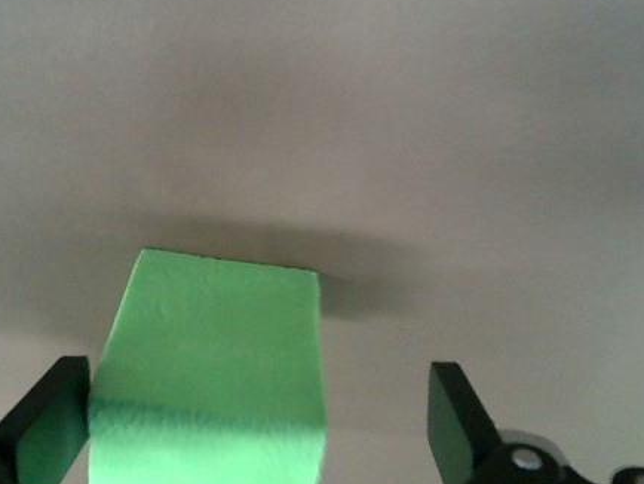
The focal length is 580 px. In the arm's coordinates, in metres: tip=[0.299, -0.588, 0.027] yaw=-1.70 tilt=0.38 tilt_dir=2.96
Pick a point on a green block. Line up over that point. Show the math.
Green block: at (212, 391)
Where the gripper would land: (260, 391)
Error right in the image ≈ -0.010 m
Error up in the image ≈ 0.021 m
Image right, in the arm's axes = (cos(yaw), sin(yaw)) = (cos(-1.70), sin(-1.70)) = (-0.129, -0.992)
Image up, in the arm's axes = (-sin(yaw), cos(yaw)) = (0.992, -0.129)
Move = error right × image right + error up × image up = -0.010 × (-0.129, -0.992) + 0.021 × (0.992, -0.129) = (0.022, 0.007) m
New position = tip + move = (0.299, -0.588) + (0.022, 0.007) = (0.321, -0.581) m
Length of the move = √(0.022² + 0.007²) = 0.023 m
Lined up already (within 0.02 m)? 0.023 ≥ 0.02, so no
